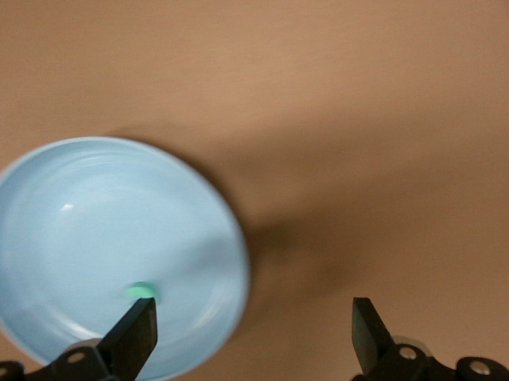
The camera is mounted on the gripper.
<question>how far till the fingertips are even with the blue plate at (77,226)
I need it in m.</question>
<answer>Around 0.090 m</answer>
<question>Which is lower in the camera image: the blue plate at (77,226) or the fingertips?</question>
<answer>The fingertips</answer>
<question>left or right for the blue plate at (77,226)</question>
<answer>Left</answer>
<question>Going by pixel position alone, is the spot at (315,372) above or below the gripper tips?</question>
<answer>Below</answer>
